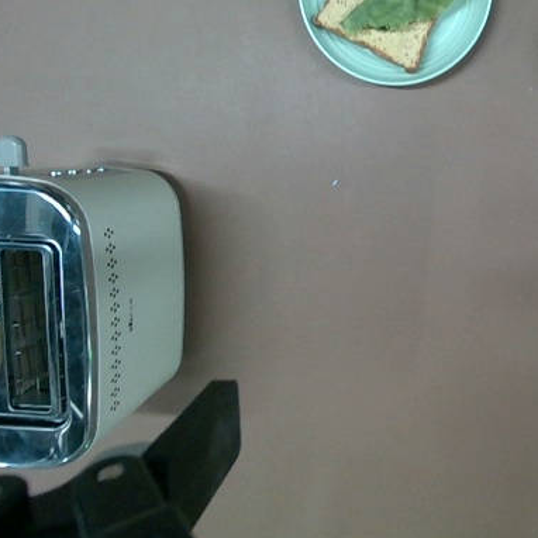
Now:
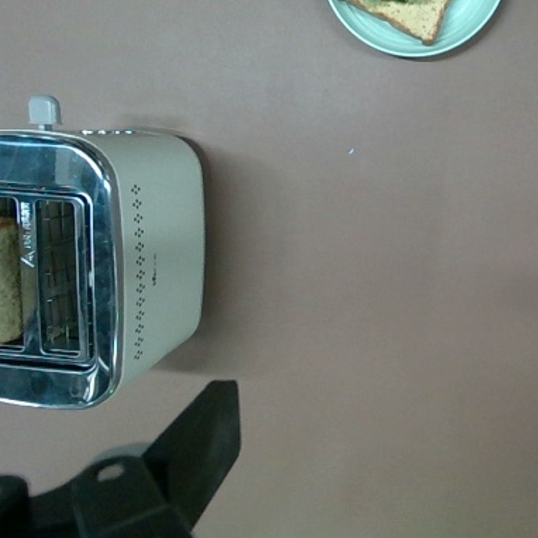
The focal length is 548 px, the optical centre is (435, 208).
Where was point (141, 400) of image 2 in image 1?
[120, 445]
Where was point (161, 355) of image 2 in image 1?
[139, 403]
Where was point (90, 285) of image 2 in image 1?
[61, 336]
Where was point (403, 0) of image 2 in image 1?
[384, 28]
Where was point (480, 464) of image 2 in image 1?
[476, 498]
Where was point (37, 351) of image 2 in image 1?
[4, 408]
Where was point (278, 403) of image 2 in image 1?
[264, 443]
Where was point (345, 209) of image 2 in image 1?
[330, 241]
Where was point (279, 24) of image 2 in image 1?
[257, 53]
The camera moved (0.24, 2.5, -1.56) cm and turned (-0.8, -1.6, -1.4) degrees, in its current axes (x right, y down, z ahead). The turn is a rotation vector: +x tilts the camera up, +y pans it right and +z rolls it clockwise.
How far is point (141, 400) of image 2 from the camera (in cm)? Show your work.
Match in image 1: (120, 445)
Lens distortion: small
With the camera's turn undone = (120, 445) rotated by (0.8, 1.6, 1.4) degrees = (136, 425)
Shift in y = 425 − 400 = 25 px
Pixels from centre = 425 − 208 = 217 px
Depth = (focal length × move down − pixels from centre × move ahead) / shift = (548 × 2.5 − 217 × (-1.56)) / 25 = (1370 − (-338.52)) / 25 = 1708.52 / 25 = 68.3 cm
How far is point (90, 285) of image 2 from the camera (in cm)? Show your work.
Match in image 1: (61, 336)
Lens distortion: small
With the camera's turn undone = (61, 336) rotated by (0.8, 1.6, 1.4) degrees = (81, 317)
Shift in y = 317 − 285 = 32 px
Pixels from centre = 317 − 208 = 109 px
Depth = (focal length × move down − pixels from centre × move ahead) / shift = (548 × 2.5 − 109 × (-1.56)) / 32 = (1370 − (-170.04)) / 32 = 1540.04 / 32 = 48.1 cm
